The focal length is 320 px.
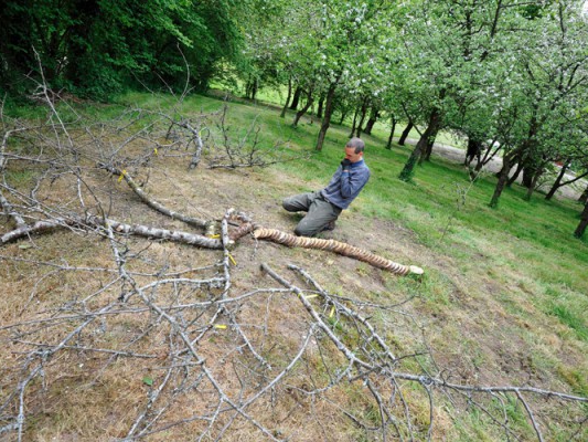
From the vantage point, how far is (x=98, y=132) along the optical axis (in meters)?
7.10

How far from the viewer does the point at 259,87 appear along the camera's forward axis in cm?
2183

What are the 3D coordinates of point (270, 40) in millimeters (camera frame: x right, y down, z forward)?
(-989, -7775, 13796)

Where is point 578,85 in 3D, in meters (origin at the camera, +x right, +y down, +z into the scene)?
(7.47, -3.54, 8.18)

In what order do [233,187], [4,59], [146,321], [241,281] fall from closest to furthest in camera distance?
[146,321], [241,281], [233,187], [4,59]

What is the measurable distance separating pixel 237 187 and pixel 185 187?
98 centimetres

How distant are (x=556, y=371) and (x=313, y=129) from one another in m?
15.5

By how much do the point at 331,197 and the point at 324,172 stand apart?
4204 millimetres

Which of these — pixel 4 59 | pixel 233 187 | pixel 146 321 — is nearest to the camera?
pixel 146 321

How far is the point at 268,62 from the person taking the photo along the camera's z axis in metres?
15.0

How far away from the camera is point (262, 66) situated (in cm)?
1735

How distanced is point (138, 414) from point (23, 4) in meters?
10.2

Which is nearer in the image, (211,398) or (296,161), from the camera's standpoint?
(211,398)

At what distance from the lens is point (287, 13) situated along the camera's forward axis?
536 inches

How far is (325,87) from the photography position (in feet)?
34.2

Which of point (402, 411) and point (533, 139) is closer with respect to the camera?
point (402, 411)

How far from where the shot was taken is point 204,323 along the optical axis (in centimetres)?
268

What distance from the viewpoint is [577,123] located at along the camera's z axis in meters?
7.57

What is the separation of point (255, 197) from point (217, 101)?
514 inches

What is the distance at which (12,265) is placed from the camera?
288 cm

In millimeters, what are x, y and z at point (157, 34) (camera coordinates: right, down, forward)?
(-5715, -7781, 13523)

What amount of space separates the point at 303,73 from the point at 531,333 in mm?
9678

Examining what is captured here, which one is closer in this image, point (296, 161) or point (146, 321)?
point (146, 321)
